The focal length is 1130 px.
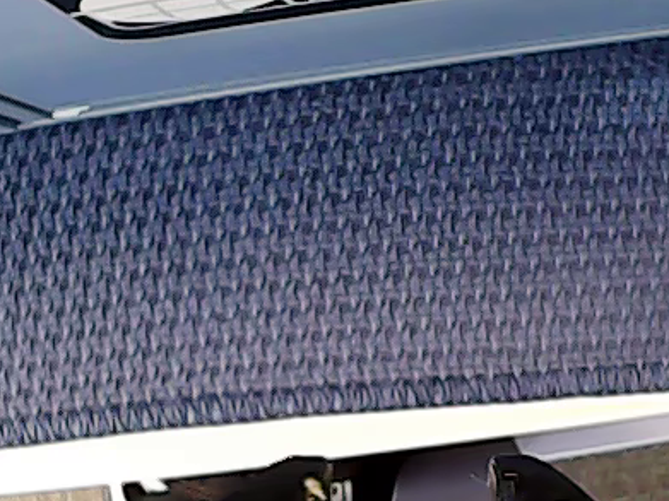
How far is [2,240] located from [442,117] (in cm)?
16.6

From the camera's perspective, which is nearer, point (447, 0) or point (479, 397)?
point (447, 0)

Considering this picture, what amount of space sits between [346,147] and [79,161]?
9.6cm

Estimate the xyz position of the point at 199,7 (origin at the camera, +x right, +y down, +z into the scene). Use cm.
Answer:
(-3.6, -6.5, 29.9)

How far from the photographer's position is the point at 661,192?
15.07 inches

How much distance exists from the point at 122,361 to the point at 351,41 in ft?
0.486

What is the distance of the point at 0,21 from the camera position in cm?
29.5

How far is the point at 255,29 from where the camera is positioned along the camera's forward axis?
12.83 inches

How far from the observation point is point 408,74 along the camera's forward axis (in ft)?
1.273

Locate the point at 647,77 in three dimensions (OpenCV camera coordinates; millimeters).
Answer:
(107, -60, 379)

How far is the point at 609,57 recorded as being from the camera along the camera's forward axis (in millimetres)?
379

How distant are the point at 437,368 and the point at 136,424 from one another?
0.113 m

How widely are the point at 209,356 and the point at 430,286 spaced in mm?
83

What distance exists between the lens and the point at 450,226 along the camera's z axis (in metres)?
0.391

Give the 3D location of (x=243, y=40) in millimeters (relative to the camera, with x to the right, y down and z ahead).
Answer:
(-27, -62, 334)

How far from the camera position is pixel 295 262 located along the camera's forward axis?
0.399 m

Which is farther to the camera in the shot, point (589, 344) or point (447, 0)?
point (589, 344)

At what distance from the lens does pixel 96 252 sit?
1.335ft

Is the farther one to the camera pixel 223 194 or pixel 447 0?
pixel 223 194

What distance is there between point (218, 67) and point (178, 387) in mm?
119

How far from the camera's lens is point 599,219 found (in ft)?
1.266
